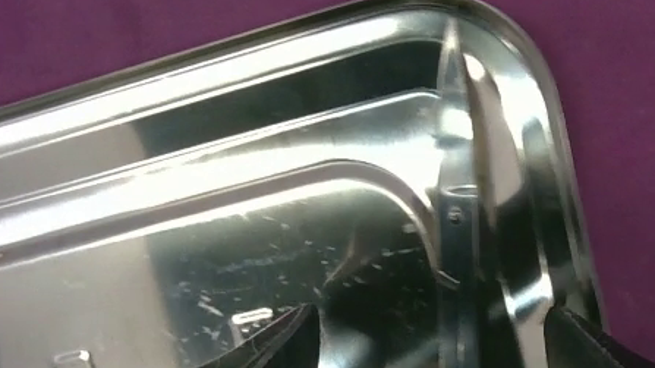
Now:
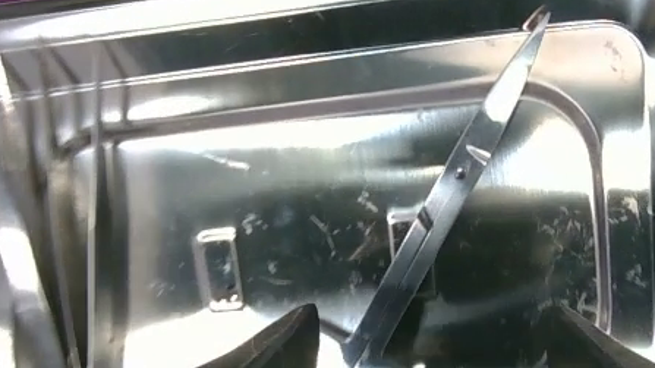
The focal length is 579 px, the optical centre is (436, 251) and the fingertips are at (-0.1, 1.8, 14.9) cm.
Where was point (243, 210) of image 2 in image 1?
[91, 329]
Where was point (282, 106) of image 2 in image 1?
[109, 222]
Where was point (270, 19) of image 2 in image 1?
[89, 134]
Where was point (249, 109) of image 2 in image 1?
[78, 228]
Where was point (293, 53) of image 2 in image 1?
[117, 165]
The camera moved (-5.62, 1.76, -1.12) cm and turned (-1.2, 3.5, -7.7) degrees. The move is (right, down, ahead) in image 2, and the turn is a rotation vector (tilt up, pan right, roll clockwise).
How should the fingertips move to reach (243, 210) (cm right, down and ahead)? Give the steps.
In image 1: (91, 329)
Lens distortion: small
Without the rotation = (91, 329) rotated by (1.2, -3.5, 7.7) degrees = (35, 268)
Shift in x = 35 - 243 = -208 px
Pixels from centre = 35 - 436 = -401 px
Depth = (focal length * move right - pixels from centre * move ahead) / shift = (579 * (-5.62) - (-401) * (-1.12)) / (-208) = (-3253.98 - 449.12) / (-208) = -3703.1 / (-208) = 17.8 cm
Right of the camera = (x - centre x) * depth / focal length = (243 - 436) * 17.8 / 579 = -5.9 cm
Down from the camera = (y - centre y) * depth / focal length = (210 - 251) * 17.8 / 579 = -1.3 cm
Offset = (right, down, depth) - fingertips = (-5.9, -1.3, 17.8) - (-0.1, 1.8, 14.9) = (-5.8, -3.1, 2.9) cm
If I closed now, would that point be between the fingertips? no
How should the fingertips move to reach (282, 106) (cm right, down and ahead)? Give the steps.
In image 1: (109, 222)
Lens distortion: small
Without the rotation = (109, 222) rotated by (1.2, -3.5, 7.7) degrees = (68, 161)
Shift in x = 68 - 282 = -214 px
Pixels from centre = 68 - 436 = -368 px
Depth = (focal length * move right - pixels from centre * move ahead) / shift = (579 * (-5.62) - (-368) * (-1.12)) / (-214) = (-3253.98 - 412.16) / (-214) = -3666.14 / (-214) = 17.1 cm
Right of the camera = (x - centre x) * depth / focal length = (282 - 436) * 17.1 / 579 = -4.5 cm
Down from the camera = (y - centre y) * depth / focal length = (106 - 251) * 17.1 / 579 = -4.3 cm
Offset = (right, down, depth) - fingertips = (-4.5, -4.3, 17.1) - (-0.1, 1.8, 14.9) = (-4.4, -6.1, 2.2) cm
If I closed now, would that point be between the fingertips? no
